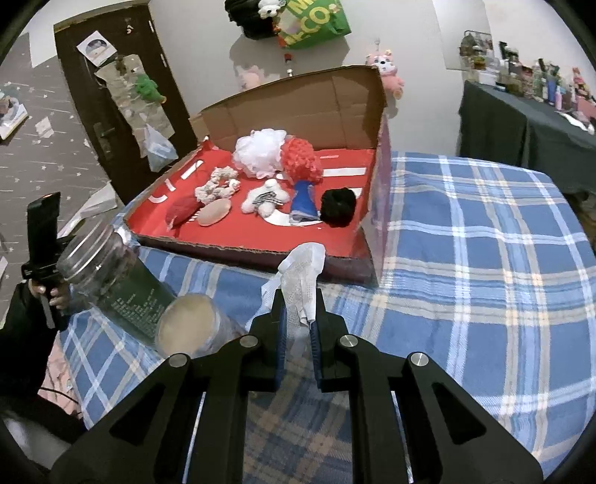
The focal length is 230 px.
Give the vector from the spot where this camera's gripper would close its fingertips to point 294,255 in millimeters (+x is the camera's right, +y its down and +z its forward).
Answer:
(-2, -25, 12)

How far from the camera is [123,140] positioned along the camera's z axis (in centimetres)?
104.5

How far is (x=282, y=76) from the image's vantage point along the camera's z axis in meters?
1.077

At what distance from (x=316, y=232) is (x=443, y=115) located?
1.174m

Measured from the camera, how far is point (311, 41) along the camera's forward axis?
778 millimetres

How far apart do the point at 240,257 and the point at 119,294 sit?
107mm

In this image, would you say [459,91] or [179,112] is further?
[179,112]

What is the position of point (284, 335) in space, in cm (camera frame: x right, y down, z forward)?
(-0.5, 4.1, 9.0)

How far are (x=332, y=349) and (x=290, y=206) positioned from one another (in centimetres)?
19.4

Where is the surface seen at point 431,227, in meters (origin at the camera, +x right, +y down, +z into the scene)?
(0.130, -0.010, 0.193)

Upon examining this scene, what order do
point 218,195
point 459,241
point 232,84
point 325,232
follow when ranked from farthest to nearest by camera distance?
point 232,84 → point 218,195 → point 325,232 → point 459,241

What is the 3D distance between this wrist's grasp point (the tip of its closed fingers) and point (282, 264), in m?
0.025

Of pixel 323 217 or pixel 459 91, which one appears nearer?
pixel 323 217

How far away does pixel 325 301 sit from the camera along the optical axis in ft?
0.557

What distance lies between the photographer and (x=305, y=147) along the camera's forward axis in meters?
0.291

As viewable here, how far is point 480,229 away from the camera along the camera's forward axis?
169mm

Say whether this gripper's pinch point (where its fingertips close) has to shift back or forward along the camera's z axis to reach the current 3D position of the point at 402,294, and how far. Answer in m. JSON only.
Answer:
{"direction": "forward", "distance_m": 0.026}

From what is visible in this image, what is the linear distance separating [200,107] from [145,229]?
153.0 centimetres

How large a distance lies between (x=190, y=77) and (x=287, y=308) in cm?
180.1

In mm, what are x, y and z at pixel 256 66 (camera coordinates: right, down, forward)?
(-230, -1003, 1064)

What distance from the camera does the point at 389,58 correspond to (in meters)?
0.768

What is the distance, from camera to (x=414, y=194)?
0.234 metres

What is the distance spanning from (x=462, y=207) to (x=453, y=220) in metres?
0.027

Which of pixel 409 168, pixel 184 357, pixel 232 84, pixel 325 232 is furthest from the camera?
pixel 232 84

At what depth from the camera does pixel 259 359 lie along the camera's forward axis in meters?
0.073

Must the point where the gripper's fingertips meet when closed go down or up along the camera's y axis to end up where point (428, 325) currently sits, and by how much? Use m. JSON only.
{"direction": "down", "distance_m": 0.024}

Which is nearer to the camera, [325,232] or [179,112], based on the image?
[325,232]
